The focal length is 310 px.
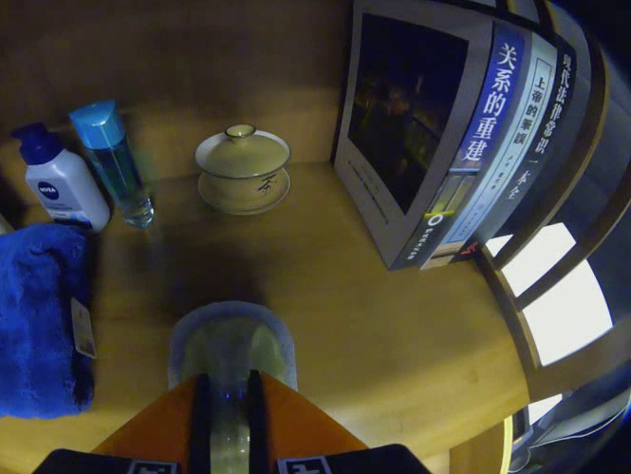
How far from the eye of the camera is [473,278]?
27.3 cm

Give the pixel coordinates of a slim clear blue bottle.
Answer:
[112, 165]

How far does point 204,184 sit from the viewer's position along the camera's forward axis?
274 millimetres

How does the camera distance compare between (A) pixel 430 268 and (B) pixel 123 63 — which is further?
(A) pixel 430 268

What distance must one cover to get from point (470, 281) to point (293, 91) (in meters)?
0.261

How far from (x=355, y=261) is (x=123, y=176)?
20.6 centimetres

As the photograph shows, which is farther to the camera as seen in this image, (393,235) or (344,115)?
(344,115)

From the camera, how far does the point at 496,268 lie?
0.846 ft

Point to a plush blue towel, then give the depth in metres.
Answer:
(7,321), 0.114 metres

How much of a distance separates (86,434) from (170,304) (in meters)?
0.133

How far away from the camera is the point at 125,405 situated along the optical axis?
148 millimetres

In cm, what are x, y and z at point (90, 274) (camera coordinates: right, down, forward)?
(-18.3, 3.4, 20.6)

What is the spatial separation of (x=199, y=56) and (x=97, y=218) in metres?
0.190

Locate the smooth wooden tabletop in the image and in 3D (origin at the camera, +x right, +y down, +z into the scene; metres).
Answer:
(373, 321), at (0.047, 0.072, 0.228)

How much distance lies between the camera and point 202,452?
6.2 centimetres

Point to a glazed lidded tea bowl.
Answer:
(241, 168)

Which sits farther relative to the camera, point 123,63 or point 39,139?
point 123,63

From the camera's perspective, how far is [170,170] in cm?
29.7

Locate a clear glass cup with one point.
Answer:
[230,350]

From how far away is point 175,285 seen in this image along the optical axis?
8.67 inches

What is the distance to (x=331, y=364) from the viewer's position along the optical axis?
0.199 metres

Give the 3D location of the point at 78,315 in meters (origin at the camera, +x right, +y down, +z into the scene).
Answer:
(-0.155, 0.060, 0.156)
